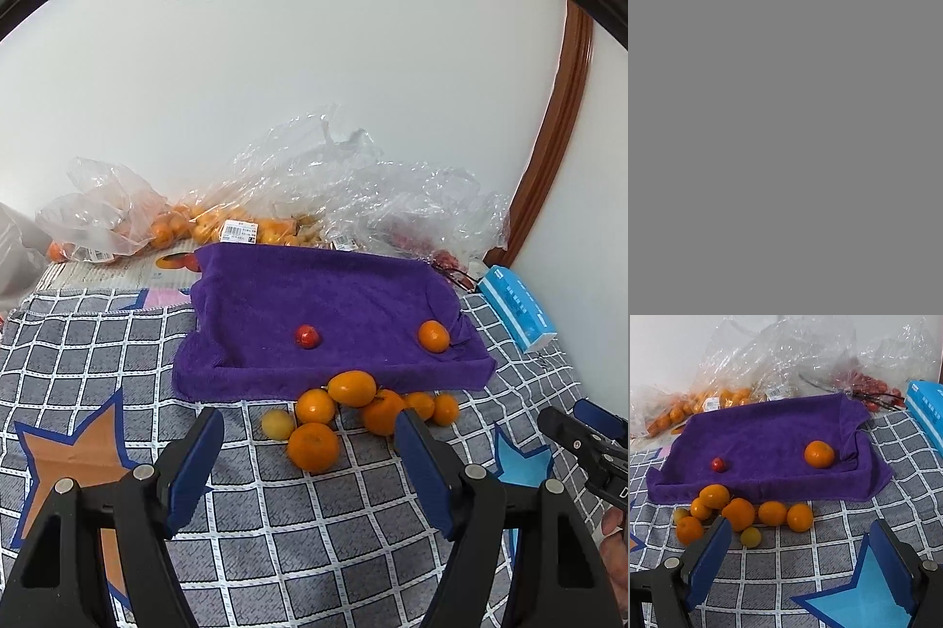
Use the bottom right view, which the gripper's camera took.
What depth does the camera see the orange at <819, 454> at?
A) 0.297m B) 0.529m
A)
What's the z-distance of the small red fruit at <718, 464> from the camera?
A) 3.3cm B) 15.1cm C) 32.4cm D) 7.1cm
C)
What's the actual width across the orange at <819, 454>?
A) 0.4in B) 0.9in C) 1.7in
C)
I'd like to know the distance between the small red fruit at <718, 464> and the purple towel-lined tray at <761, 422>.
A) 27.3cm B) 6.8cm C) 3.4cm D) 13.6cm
D)
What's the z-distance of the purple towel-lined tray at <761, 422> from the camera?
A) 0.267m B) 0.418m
B)
